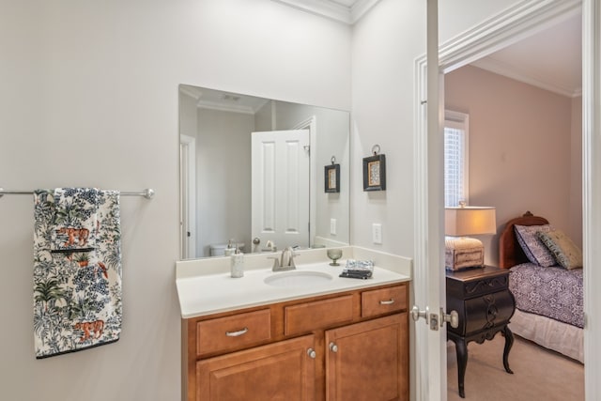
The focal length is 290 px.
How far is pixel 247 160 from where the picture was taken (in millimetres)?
1915

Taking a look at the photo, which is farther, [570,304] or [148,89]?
[570,304]

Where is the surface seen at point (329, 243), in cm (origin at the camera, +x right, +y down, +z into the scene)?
(21, 32, 216)

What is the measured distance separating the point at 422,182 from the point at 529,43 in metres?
2.04

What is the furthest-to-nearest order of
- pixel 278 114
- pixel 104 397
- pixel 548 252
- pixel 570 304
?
pixel 548 252, pixel 570 304, pixel 278 114, pixel 104 397

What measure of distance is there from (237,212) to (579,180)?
447 centimetres

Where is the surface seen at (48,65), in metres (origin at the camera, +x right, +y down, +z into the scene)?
(-1.23, -0.66, 1.41)

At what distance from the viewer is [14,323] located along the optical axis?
4.43ft

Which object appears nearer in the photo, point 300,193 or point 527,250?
point 300,193

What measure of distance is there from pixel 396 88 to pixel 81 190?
181 centimetres

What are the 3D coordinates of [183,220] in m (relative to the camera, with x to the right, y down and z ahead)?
(-0.69, 0.12, 1.70)

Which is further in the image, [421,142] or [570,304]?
[570,304]

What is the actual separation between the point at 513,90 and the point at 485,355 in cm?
273

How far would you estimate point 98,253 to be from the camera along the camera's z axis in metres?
1.38

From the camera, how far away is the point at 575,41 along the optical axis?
99.7 inches

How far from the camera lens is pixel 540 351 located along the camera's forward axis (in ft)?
8.13

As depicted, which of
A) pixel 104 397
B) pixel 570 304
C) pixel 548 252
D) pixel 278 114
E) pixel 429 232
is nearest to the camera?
pixel 429 232

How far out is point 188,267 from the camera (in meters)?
1.68

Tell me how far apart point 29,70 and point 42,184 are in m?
0.54

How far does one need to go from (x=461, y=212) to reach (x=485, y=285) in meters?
0.55

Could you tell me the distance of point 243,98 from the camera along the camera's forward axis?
1.85 meters

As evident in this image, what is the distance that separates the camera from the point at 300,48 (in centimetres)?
203

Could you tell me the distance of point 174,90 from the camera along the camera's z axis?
1673 millimetres
